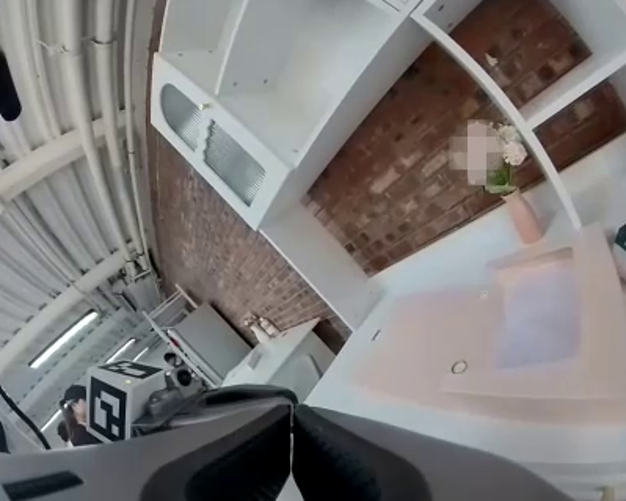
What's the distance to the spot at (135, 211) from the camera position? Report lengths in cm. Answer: Estimated at 193.7 cm.
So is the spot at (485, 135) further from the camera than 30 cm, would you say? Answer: yes
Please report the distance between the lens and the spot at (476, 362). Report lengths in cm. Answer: The camera is 34.2 cm from the spot at (476, 362).
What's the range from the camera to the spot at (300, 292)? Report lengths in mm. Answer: It's about 1457 mm away.
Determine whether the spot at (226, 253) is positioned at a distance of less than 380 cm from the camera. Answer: yes
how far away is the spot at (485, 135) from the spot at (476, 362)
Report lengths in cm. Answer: 42.9 cm or so.
